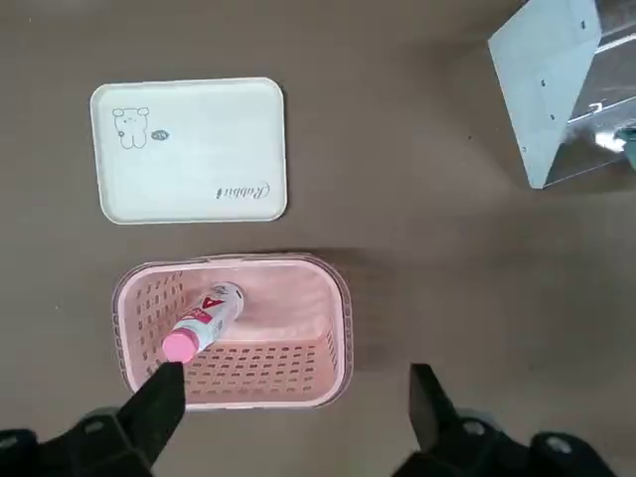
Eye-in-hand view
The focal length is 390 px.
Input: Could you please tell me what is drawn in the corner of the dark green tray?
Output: The tray is actually white rather than dark green, and it has a cartoon animal drawn in its corner.
Input: Depth reading at the basket @ <332, 298>?
Output: 479 mm
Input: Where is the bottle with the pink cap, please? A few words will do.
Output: In the pink basket
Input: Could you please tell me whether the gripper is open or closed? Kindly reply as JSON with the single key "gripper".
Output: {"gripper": "open"}
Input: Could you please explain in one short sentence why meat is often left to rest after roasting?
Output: Resting helps the meat hold on to more of its juices when it is cut.
Input: From the camera, how far is the spot at pixel <142, 397>?
Output: 113 mm
Input: Given the spot at pixel <427, 262> and the spot at pixel <179, 381>, return the one closer to the camera.
Output: The spot at pixel <179, 381>
Input: Say the depth of the spot at pixel <556, 359>.
Output: 647 mm
